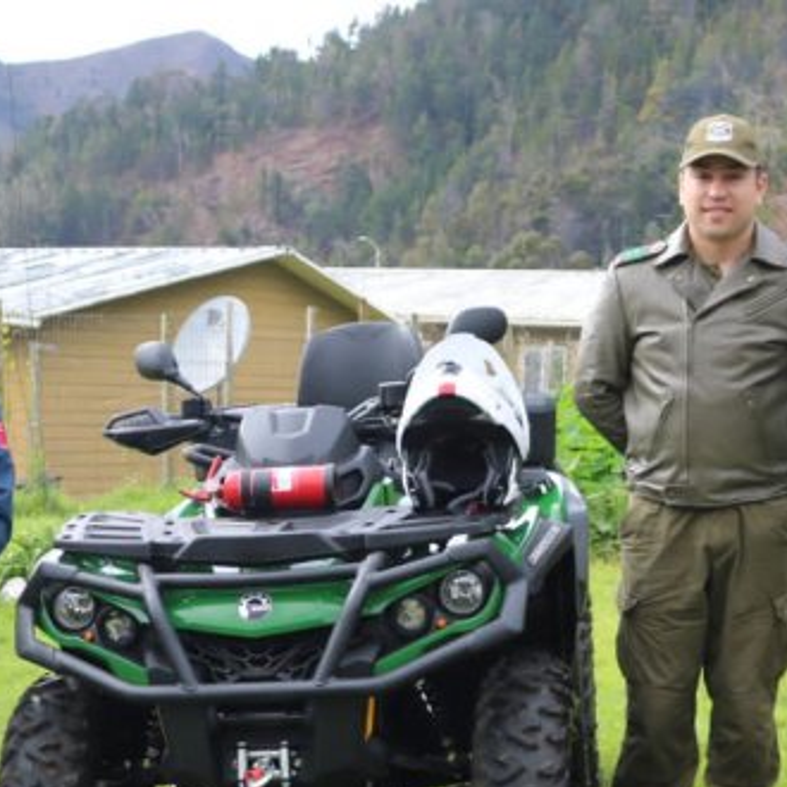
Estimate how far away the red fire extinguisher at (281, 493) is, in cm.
491.0
